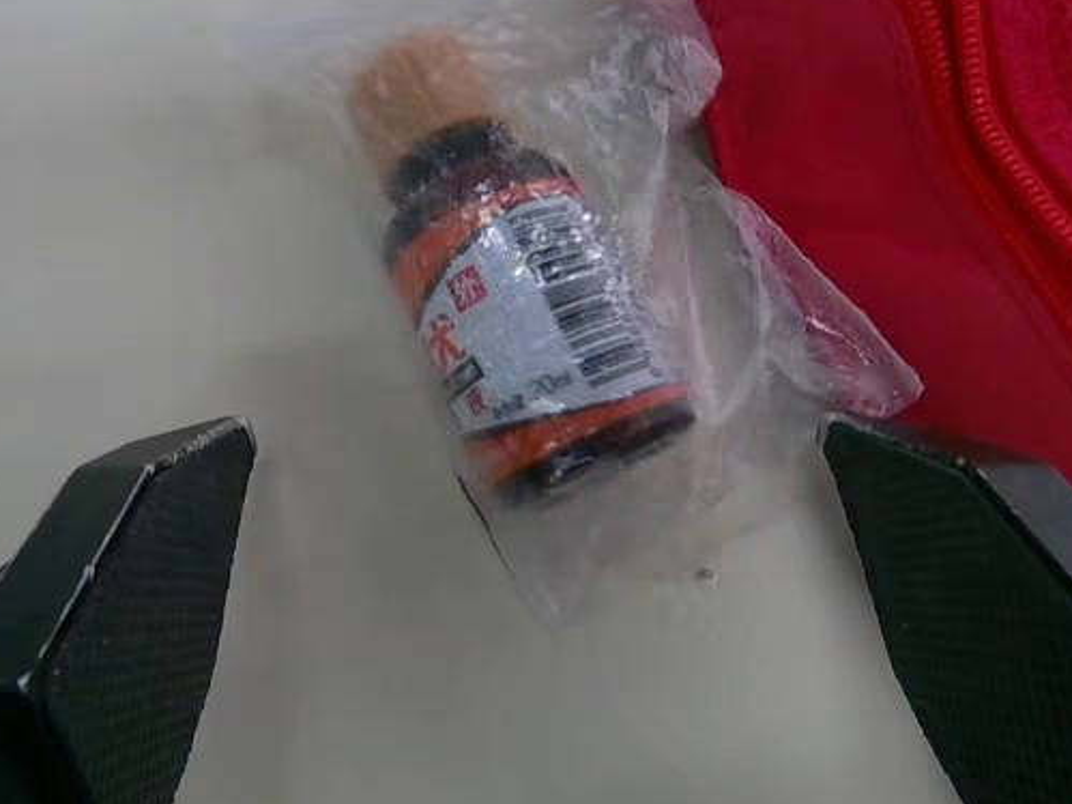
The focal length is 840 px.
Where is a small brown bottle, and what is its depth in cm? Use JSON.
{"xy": [529, 319], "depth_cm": 9.8}
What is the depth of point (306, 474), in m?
0.105
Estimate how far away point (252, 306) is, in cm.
11.1
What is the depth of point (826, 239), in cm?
11.8
